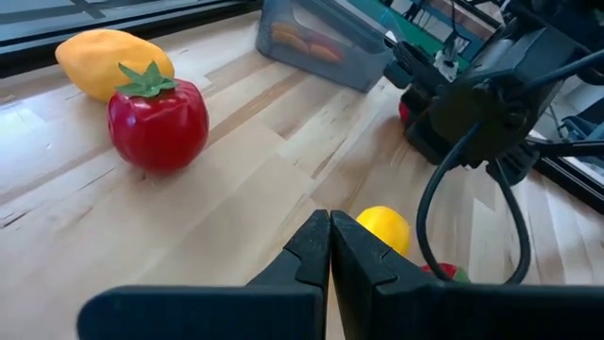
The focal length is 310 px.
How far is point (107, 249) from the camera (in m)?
0.183
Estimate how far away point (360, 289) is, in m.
0.067
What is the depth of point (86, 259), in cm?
17.6
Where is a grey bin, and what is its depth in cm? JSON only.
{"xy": [341, 51], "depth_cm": 39.0}
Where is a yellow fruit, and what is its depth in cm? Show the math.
Position in the image: (95, 50)
Opposite edges: (68, 76), (154, 44)
Size in the image = √((154 − 68)² + (76 − 44)²) = 92 px
Physical size ≈ 6.4 cm
Distance = focal length × physical size ÷ size in the image = 310 × 6.4 ÷ 92 = 21.6 cm
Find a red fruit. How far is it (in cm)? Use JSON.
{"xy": [158, 111], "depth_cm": 18.8}
